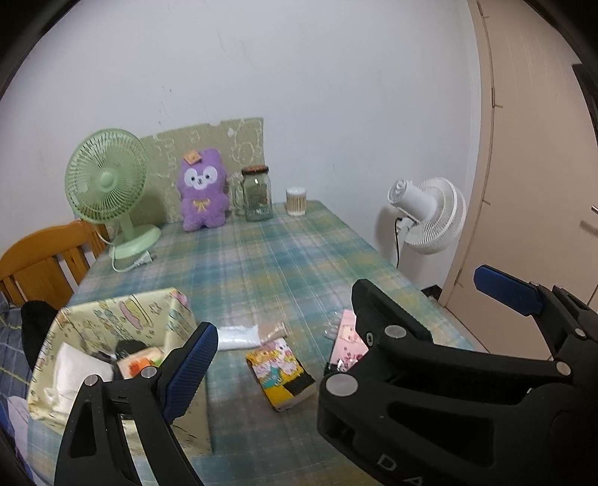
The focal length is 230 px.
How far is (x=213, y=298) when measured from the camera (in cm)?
35.0

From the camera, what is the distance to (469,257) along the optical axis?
3.385 feet

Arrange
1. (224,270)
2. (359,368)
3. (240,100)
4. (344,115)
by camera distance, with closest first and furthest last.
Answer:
(359,368) → (224,270) → (240,100) → (344,115)

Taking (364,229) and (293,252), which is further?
(364,229)

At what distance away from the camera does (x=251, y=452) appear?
0.160 meters

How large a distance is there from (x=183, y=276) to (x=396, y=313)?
1.364 feet

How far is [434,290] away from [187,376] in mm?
1560

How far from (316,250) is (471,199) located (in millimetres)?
1031

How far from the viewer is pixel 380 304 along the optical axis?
0.292 feet

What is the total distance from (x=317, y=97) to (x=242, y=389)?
2.433ft

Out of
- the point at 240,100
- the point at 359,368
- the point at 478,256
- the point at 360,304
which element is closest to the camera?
the point at 359,368

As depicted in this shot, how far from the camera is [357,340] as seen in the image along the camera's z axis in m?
0.254

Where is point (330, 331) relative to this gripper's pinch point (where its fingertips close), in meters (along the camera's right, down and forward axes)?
(0.039, 0.057, 0.163)

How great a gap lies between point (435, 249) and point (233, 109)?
29.91 inches

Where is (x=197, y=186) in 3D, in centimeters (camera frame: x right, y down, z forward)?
(-26.8, -19.4, 52.5)

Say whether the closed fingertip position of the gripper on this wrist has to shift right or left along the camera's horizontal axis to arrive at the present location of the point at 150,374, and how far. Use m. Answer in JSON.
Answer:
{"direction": "left", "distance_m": 0.058}

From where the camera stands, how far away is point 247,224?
1.917 ft

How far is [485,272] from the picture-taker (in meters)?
0.122

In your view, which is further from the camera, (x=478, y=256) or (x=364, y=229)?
(x=478, y=256)

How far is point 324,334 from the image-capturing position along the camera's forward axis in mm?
290

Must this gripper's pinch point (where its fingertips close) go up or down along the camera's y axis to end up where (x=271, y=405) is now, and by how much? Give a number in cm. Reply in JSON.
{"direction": "down", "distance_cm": 11.7}

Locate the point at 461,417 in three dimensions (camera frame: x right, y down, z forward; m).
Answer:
(0.037, 0.037, 0.035)

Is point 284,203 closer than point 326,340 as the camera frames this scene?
No

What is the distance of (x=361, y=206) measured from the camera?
0.824m

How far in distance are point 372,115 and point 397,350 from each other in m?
0.816

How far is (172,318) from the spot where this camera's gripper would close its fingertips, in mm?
131

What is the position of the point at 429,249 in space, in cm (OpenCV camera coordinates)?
(42.6, -4.3, 68.5)
